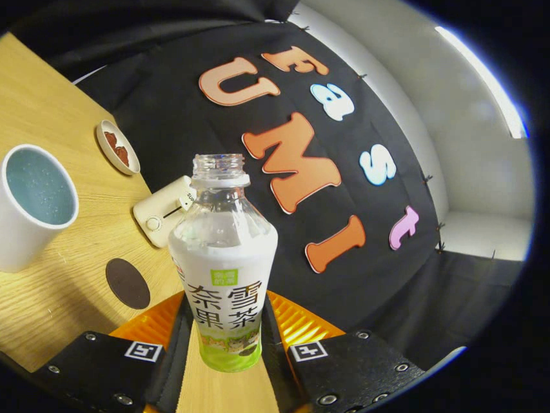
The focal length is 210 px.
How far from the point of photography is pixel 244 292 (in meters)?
0.095

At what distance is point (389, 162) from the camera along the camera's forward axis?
37.82 inches

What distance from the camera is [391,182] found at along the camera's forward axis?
3.106ft

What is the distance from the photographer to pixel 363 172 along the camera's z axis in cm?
87.5

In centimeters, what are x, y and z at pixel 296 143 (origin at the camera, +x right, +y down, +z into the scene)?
(9.2, -27.1, 77.4)

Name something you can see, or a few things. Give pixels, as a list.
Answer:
- clear plastic bottle [224, 248]
- dark brown round coaster [127, 282]
- small white dish [118, 147]
- white cup [15, 207]
- wooden table [4, 107]

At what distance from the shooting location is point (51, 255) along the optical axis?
12.8 cm

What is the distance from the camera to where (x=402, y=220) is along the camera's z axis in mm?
962

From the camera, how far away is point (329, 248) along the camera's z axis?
2.608 feet

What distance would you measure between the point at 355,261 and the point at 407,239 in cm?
41.8

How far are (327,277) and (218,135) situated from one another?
29.23 inches

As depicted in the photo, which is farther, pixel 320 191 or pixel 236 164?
pixel 320 191

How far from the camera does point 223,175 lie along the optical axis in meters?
0.090

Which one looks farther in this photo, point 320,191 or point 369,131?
point 369,131

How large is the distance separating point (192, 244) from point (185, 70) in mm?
986

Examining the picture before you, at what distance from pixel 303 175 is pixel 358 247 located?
41.8 centimetres

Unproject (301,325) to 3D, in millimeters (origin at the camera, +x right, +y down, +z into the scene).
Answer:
(18, 74, 98)

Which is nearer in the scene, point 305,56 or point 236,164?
point 236,164
